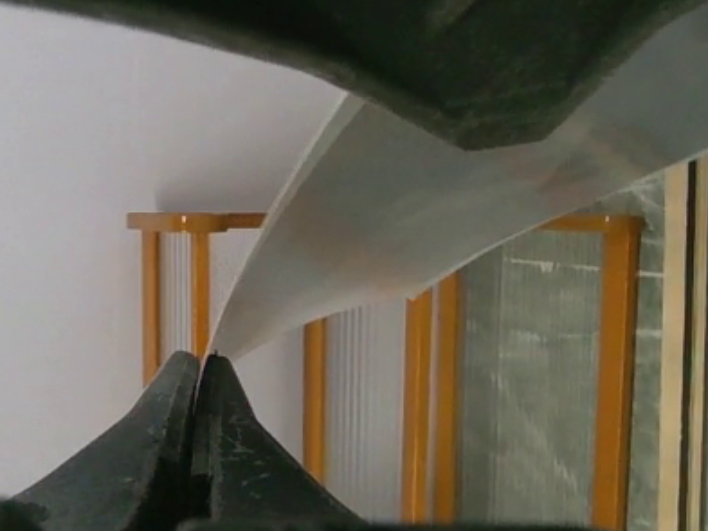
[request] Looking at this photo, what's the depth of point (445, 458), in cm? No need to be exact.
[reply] 67 cm
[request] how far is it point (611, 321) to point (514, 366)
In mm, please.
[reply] 110 mm
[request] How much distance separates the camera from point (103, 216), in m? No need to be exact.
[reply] 0.53 m
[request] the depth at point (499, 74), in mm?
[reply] 89 mm
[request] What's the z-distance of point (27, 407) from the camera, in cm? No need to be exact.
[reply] 51 cm
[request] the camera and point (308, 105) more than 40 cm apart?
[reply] yes
